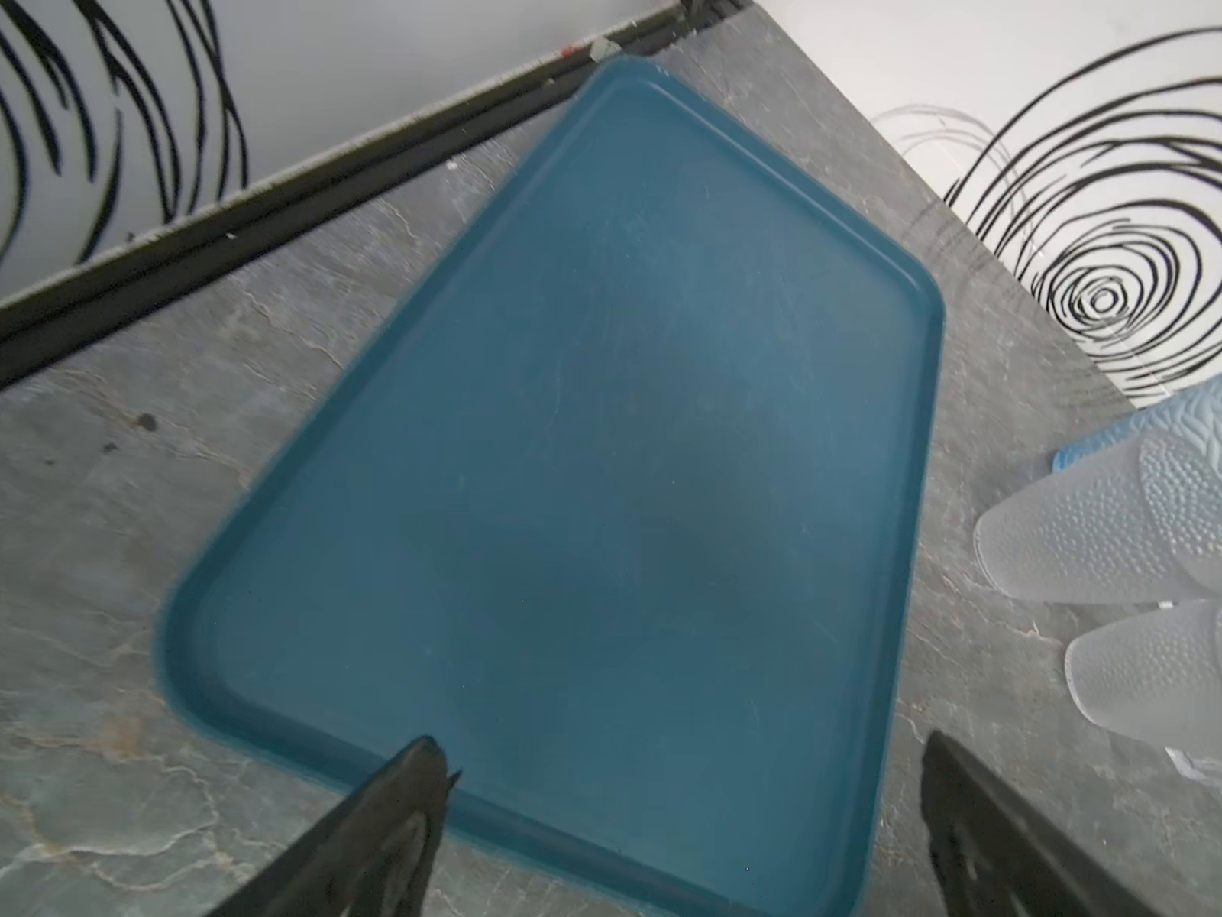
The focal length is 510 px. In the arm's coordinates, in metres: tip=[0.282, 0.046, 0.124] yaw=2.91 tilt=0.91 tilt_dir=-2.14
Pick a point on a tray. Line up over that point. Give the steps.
Tray: at (570, 545)
Where the gripper would land: (558, 724)
Offset right in the picture ~ 0.000 m
Offset up in the picture ~ 0.065 m
Picture right, in the arm's axes = (cos(yaw), sin(yaw)) = (cos(2.91), sin(2.91)) = (-0.973, 0.230)
Picture up, in the arm's axes = (-sin(yaw), cos(yaw)) = (-0.230, -0.973)
Move = offset right * picture right + offset up * picture up = 0.000 * (-0.973, 0.230) + 0.065 * (-0.230, -0.973) = (-0.015, -0.063) m
Target = tip + move = (0.282, 0.046) + (-0.015, -0.063) = (0.267, -0.017) m
Distance to move = sqrt((-0.015)**2 + (-0.063)**2) = 0.065 m
Lined up before moving (within 0.02 m)? 0.065 >= 0.02, so no
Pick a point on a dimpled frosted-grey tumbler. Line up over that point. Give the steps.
Dimpled frosted-grey tumbler: at (1126, 529)
Where the gripper would land: (558, 724)
Offset right in the picture ~ 0.238 m
Offset up in the picture ~ 0.074 m
Picture right, in the arm's axes = (cos(yaw), sin(yaw)) = (cos(2.91), sin(2.91)) = (-0.973, 0.230)
Picture up, in the arm's axes = (-sin(yaw), cos(yaw)) = (-0.230, -0.973)
Move = offset right * picture right + offset up * picture up = 0.238 * (-0.973, 0.230) + 0.074 * (-0.230, -0.973) = (-0.249, -0.017) m
Target = tip + move = (0.282, 0.046) + (-0.249, -0.017) = (0.033, 0.029) m
Distance to move = sqrt((-0.249)**2 + (-0.017)**2) = 0.250 m
Lined up before moving (within 0.02 m)? 0.250 >= 0.02, so no
